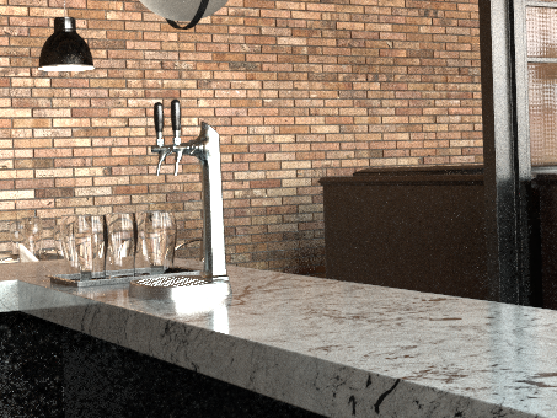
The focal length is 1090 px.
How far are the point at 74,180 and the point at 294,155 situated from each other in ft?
6.05

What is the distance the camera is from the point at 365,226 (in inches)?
279

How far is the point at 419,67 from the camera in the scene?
373 inches

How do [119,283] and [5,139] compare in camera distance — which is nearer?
[119,283]

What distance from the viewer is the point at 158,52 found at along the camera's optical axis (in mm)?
8304

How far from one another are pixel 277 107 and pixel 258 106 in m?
0.18

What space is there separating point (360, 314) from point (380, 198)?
449 cm

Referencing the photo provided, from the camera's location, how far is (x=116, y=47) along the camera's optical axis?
26.7 ft

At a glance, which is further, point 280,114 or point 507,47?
point 280,114

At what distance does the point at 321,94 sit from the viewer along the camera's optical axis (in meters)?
9.00

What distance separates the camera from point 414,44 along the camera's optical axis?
372 inches

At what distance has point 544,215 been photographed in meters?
5.59

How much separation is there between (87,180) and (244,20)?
181 centimetres

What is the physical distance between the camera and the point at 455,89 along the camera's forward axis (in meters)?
9.67

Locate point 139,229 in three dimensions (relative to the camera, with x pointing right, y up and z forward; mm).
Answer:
(-450, -65, 3582)

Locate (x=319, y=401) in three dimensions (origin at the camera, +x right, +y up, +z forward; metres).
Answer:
(0.07, -0.34, 1.94)

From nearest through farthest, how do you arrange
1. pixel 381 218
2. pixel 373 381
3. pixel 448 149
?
pixel 373 381 < pixel 381 218 < pixel 448 149

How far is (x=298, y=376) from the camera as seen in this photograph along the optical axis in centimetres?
200

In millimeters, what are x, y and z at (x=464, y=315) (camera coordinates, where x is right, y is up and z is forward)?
(407, -233, 2380)

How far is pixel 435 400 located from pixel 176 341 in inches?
38.3

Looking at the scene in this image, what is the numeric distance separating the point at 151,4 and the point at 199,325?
1.14 metres

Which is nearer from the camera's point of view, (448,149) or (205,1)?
(205,1)

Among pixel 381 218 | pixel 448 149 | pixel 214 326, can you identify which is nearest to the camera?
pixel 214 326
